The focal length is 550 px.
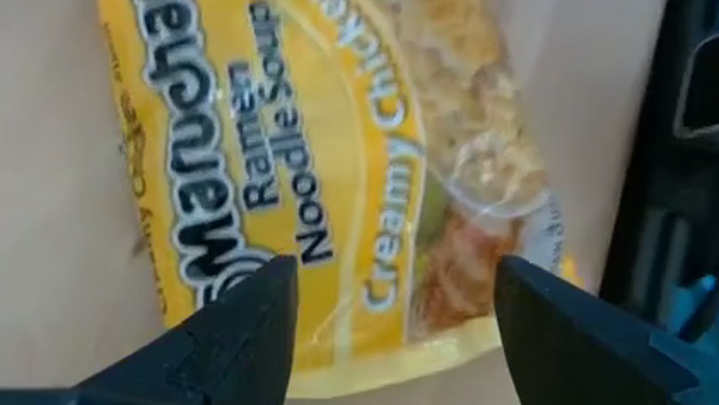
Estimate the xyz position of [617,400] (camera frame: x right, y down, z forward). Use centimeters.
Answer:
(3.1, 2.4, 6.8)

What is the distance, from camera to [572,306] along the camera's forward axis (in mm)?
83

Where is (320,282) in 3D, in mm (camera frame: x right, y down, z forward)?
(-10, 20, 141)

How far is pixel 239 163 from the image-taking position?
13.7 centimetres

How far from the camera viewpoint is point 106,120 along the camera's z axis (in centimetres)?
15.4

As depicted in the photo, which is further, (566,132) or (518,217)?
(566,132)

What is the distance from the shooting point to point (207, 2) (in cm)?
13.8

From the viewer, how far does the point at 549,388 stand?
3.36 inches

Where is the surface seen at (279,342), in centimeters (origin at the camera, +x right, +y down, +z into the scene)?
(-1.3, 2.2, 8.8)

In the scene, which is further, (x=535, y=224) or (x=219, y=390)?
(x=535, y=224)

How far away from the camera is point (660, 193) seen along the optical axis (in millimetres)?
209

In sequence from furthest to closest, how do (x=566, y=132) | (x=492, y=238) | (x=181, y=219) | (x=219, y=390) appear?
(x=566, y=132) → (x=492, y=238) → (x=181, y=219) → (x=219, y=390)

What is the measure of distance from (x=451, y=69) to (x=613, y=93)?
0.095m

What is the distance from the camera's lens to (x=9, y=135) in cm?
14.5

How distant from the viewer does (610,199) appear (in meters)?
0.208

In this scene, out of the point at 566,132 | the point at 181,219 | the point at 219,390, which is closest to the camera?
the point at 219,390

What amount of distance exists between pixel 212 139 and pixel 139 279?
4.6 cm

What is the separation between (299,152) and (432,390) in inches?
3.38

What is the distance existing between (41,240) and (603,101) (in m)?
0.198

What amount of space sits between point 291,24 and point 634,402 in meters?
0.115

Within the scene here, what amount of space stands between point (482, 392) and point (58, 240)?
0.436 feet

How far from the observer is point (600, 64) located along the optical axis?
0.713ft
